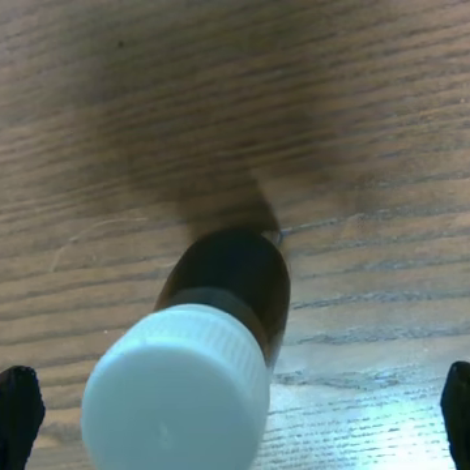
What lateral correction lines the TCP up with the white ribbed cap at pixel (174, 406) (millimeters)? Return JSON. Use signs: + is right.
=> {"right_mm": -8}
